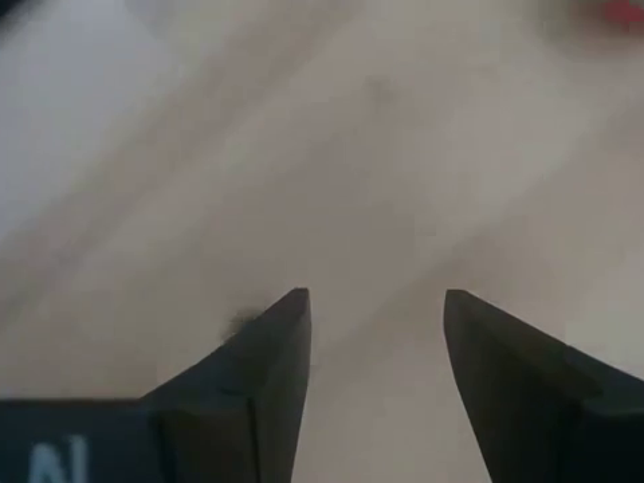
the spot at pixel column 223, row 238 depth estimate:
0.17 meters
farther from viewpoint the spot at pixel column 133, row 238 vs the spot at pixel column 584, row 372:
the spot at pixel column 133, row 238
sensor-to-spot at pixel column 430, row 66 distance:
0.16 meters
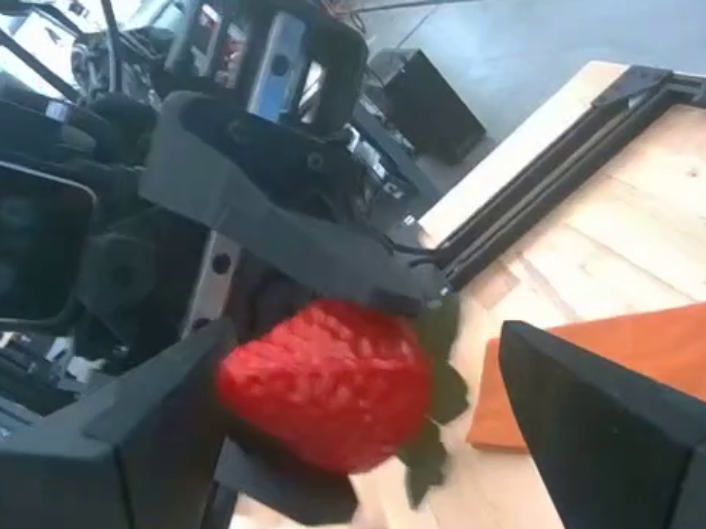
the spot at pixel column 467, row 182 depth estimate:
0.73 meters
farther from viewpoint the spot at pixel column 55, row 424 vs the spot at pixel column 542, row 217:
the spot at pixel column 542, row 217
sensor-to-spot at pixel column 487, row 64 distance:
3.19 meters
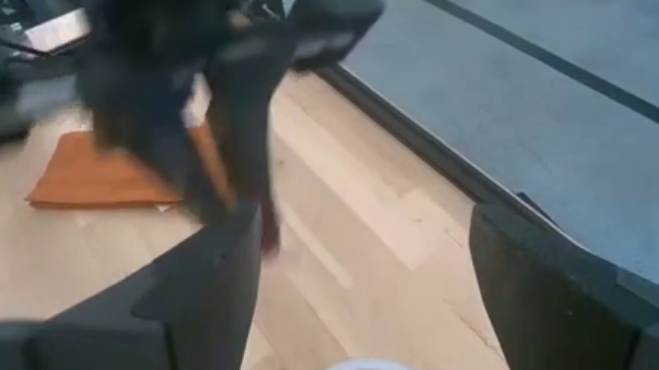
the spot at pixel column 458, row 319 depth estimate:
0.42 meters
farther from viewpoint the spot at pixel column 482, row 164 vs the spot at pixel column 363, row 71:
the spot at pixel column 363, row 71
sensor-to-spot at pixel column 188, row 48 distance:
0.16 meters
